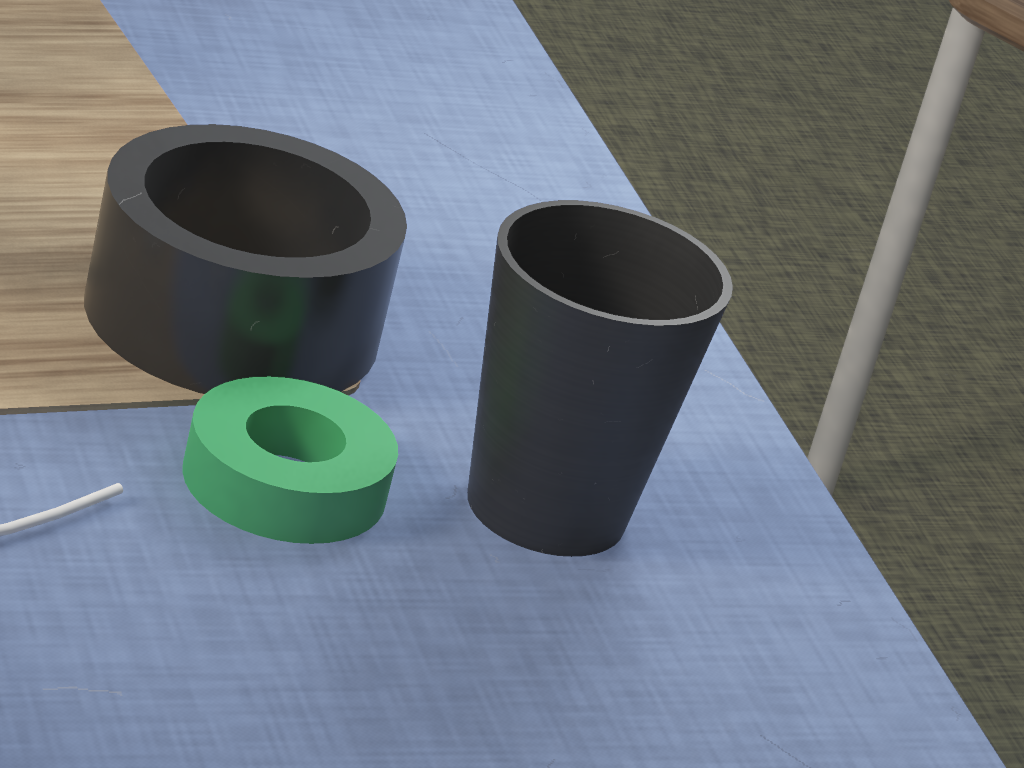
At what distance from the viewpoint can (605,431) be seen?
1.022m

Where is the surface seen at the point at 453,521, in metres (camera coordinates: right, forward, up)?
(-0.019, 1.056, -0.043)

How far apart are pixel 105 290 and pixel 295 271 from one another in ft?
0.225

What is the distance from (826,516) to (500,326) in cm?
15.2

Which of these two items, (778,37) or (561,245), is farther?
(778,37)

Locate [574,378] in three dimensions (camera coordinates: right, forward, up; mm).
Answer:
(19, 1010, 2)

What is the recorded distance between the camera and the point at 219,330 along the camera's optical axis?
107.0 cm

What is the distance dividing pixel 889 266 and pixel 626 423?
1.552 metres

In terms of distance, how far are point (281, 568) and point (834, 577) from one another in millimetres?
187

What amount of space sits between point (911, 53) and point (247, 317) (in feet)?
8.149

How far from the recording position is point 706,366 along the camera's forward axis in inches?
46.39

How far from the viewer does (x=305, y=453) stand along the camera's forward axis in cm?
106.4

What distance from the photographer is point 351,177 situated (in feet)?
3.704

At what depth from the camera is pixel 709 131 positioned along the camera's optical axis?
320.5 centimetres

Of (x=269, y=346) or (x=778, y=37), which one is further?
(x=778, y=37)

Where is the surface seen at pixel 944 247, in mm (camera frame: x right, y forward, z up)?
(403, 3106, 127)

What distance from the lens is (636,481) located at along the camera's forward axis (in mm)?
1046

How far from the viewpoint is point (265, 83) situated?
1290 millimetres

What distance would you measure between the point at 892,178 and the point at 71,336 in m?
2.183

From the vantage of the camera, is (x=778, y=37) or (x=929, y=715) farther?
(x=778, y=37)

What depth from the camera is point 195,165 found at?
3.706 feet
